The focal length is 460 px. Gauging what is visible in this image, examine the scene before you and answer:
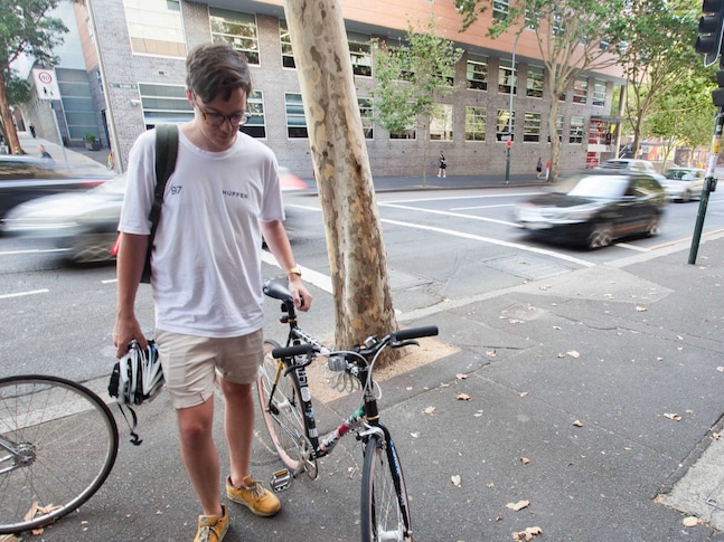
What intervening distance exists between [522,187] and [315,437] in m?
26.5

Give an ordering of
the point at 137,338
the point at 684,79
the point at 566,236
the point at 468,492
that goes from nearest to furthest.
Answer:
the point at 137,338
the point at 468,492
the point at 566,236
the point at 684,79

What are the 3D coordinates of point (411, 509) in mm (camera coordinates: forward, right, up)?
(2518, 277, -1304)

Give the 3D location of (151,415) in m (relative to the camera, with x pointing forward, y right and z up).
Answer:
(3.48, -1.49, -1.03)

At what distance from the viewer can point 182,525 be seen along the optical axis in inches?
96.7

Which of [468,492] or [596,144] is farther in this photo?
[596,144]

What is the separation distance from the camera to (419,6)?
2530 cm

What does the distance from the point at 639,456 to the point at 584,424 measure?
0.42 m

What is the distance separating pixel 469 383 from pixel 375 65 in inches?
957

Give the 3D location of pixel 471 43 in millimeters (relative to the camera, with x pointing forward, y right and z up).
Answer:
(28374, 6919, 14275)

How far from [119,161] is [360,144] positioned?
20822mm

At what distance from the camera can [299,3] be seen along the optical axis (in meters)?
3.28

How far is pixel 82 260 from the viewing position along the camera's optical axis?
7501 millimetres

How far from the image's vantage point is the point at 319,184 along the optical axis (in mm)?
3687

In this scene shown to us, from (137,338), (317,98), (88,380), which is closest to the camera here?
(137,338)

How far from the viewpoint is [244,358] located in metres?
2.18

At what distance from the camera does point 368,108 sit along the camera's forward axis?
26.2 m

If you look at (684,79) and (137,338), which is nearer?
(137,338)

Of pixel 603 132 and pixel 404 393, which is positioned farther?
pixel 603 132

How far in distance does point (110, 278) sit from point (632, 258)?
8.74m

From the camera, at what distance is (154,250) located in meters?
1.99

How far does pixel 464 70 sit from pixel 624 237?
76.4 feet

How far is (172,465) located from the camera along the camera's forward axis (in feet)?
9.58
